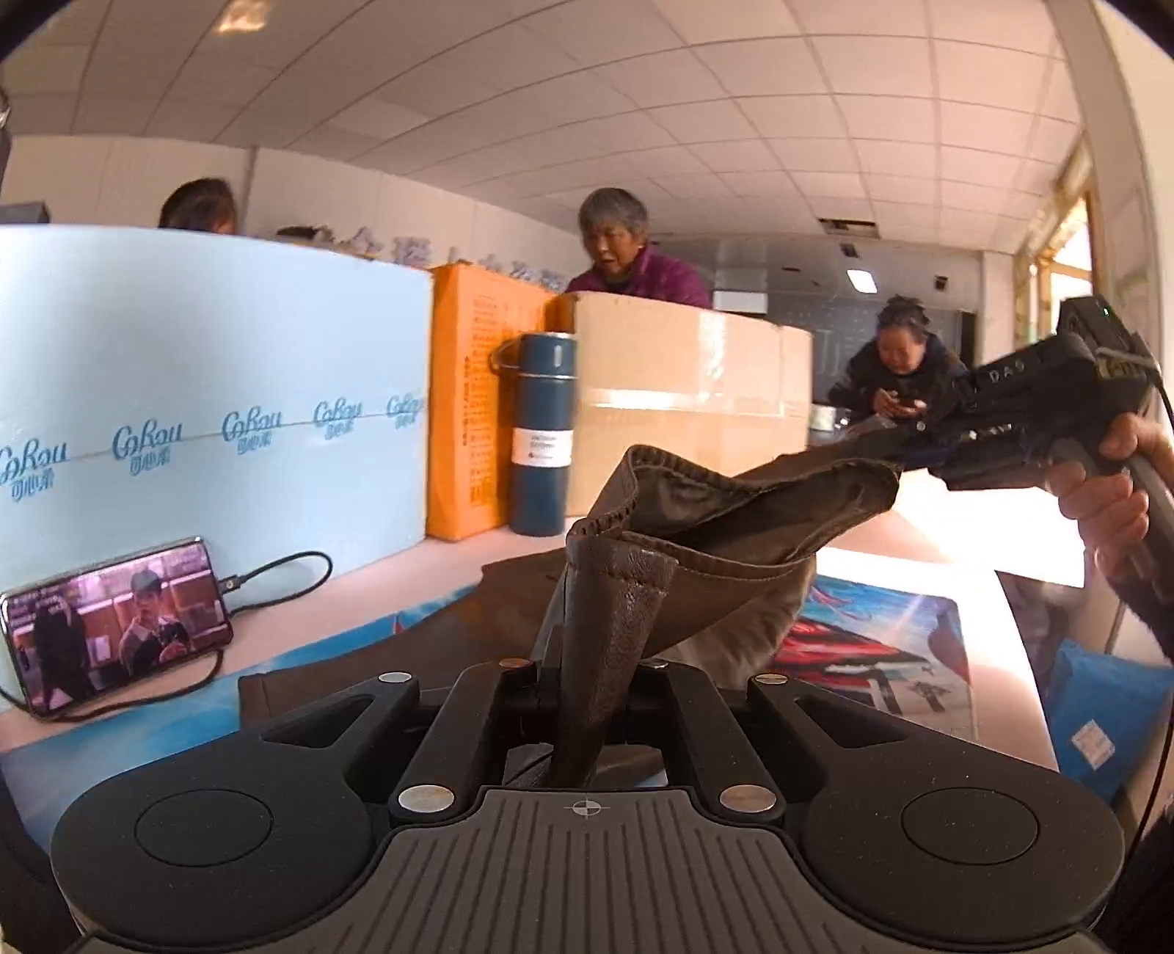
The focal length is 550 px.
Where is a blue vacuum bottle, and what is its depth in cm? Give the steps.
Pixel: (544, 402)
Opposite edges: (538, 535), (547, 333)
Span in pixels = sqrt((547 - 538)^2 + (535 - 333)^2) = 202 px
True span: about 22.2 cm
Distance = focal length * true span / span in pixels = 550 * 22.2 / 202 = 60.4 cm
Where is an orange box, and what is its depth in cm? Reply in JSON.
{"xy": [483, 310], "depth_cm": 54.7}
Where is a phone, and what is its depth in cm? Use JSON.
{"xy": [161, 610], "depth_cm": 26.4}
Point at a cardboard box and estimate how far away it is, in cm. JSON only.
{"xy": [715, 389], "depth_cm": 74.2}
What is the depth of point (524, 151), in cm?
352.9
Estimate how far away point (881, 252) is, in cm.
474.0
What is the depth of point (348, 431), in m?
0.43
